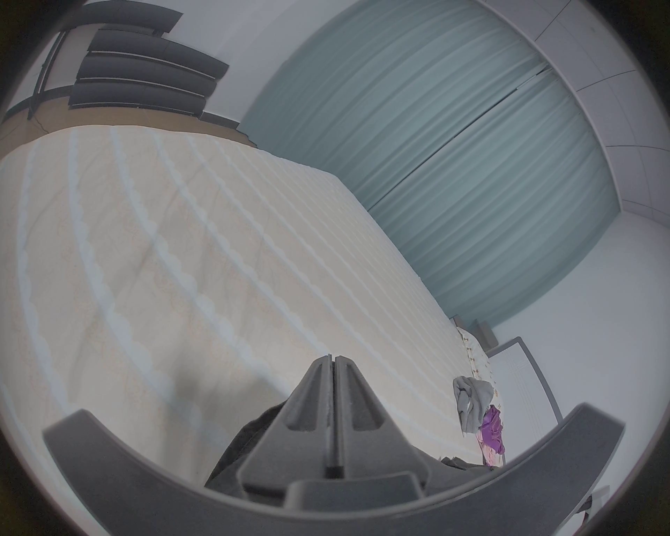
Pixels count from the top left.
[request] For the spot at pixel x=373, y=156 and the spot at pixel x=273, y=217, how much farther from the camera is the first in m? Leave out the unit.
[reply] 0.93
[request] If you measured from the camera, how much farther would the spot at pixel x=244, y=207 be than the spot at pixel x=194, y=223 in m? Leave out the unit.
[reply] 0.09
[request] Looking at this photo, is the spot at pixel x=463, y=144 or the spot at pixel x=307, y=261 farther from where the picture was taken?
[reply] spot at pixel x=463, y=144
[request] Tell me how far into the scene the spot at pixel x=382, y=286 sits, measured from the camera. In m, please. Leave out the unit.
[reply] 0.53
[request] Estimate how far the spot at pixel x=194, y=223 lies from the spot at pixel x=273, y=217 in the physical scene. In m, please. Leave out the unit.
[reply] 0.15
